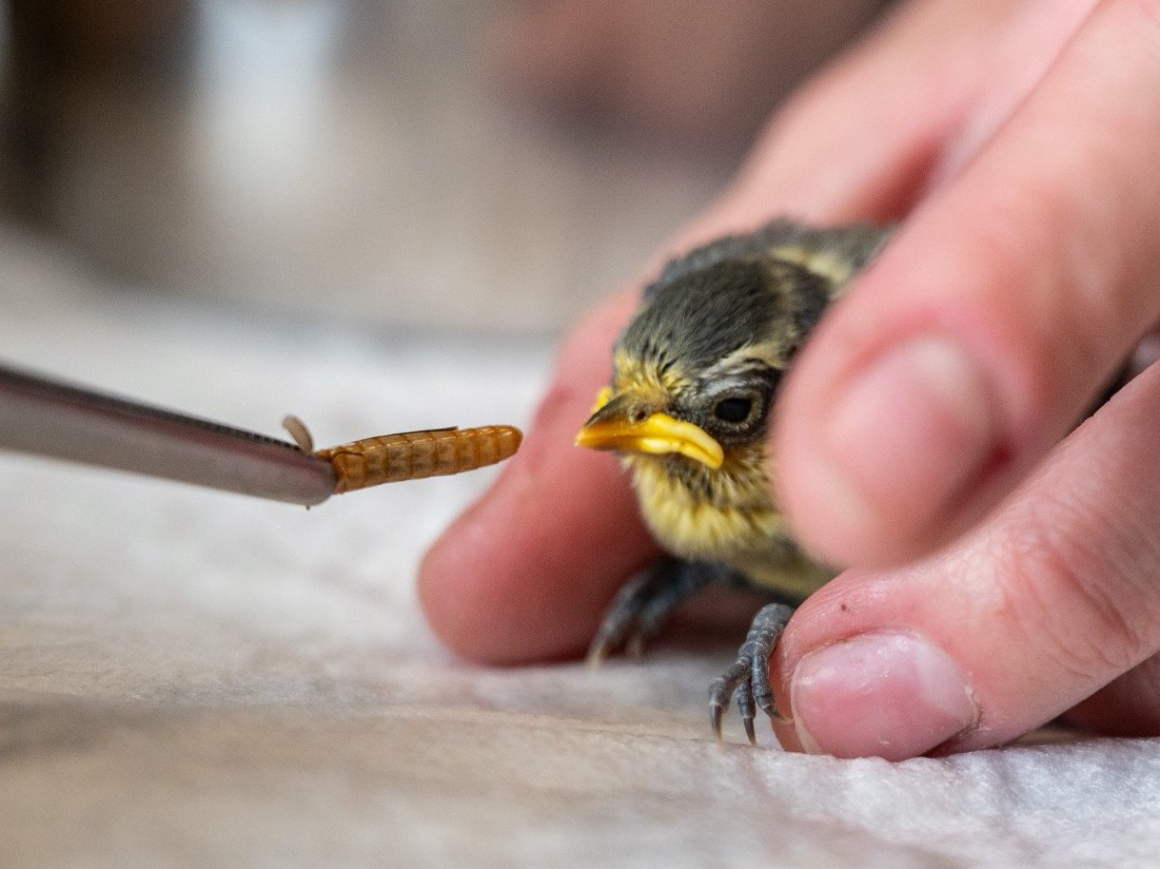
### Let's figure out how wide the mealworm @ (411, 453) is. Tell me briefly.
The span of the mealworm @ (411, 453) from edge to edge is 0.4 cm.

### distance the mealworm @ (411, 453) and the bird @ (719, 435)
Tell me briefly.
The vector from the mealworm @ (411, 453) to the bird @ (719, 435) has a length of 3.2 cm.

